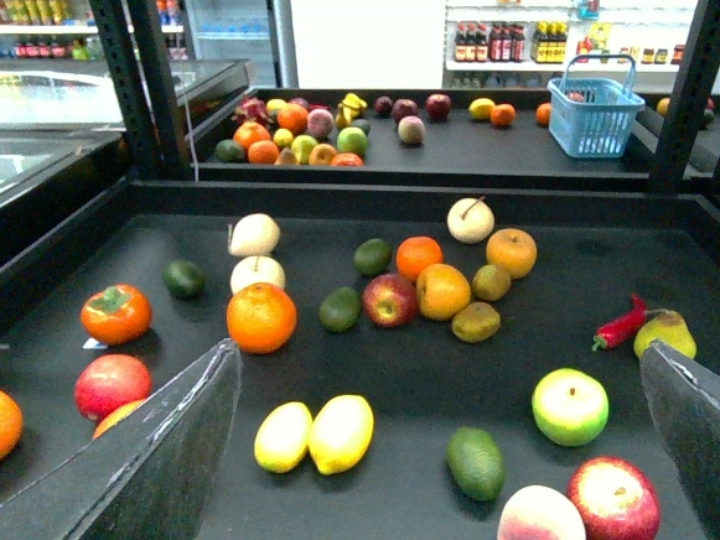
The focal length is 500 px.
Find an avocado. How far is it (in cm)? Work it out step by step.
Pixel: (475, 463)
Edge pixels: (458, 428), (493, 499)
Span in pixels = sqrt((493 - 458)^2 + (499 - 428)^2) = 79 px
Physical span ≈ 7.7 cm
Distance from the camera = focal length * physical span / span in pixels = 500 * 7.7 / 79 = 48.7 cm
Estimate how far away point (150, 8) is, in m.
0.90
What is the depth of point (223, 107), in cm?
148.0
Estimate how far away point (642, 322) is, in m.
0.71
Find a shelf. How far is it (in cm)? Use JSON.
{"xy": [123, 256], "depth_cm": 90.1}
